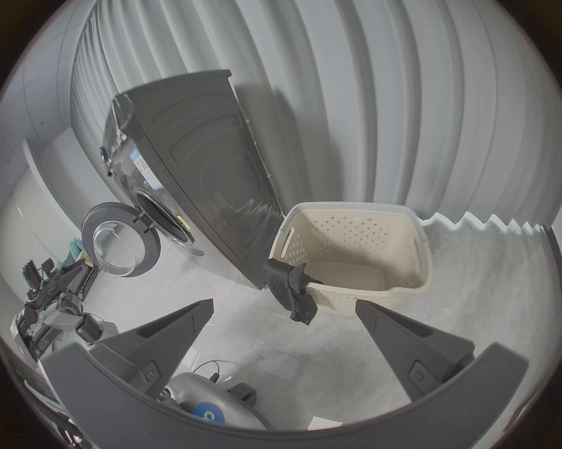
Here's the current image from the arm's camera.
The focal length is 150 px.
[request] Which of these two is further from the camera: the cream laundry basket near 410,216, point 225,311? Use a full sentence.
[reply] Between the cream laundry basket near 410,216 and point 225,311, the greater distance from the camera belongs to point 225,311.
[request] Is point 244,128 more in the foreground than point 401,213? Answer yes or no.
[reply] No
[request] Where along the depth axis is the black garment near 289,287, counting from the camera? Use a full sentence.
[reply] The black garment near 289,287 has a depth from the camera of 33.4 centimetres.
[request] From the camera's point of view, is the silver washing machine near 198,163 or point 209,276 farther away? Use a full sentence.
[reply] Between point 209,276 and the silver washing machine near 198,163, the object deeper in the scene is point 209,276.
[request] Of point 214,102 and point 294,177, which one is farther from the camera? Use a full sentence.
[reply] When point 294,177 and point 214,102 are compared by camera distance, the farther is point 294,177.
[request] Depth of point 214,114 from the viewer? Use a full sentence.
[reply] Measured from the camera, point 214,114 is 37.9 centimetres away.
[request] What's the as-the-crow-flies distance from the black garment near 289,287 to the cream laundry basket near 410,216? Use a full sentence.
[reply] The black garment near 289,287 and the cream laundry basket near 410,216 sit about 38.0 centimetres from each other.
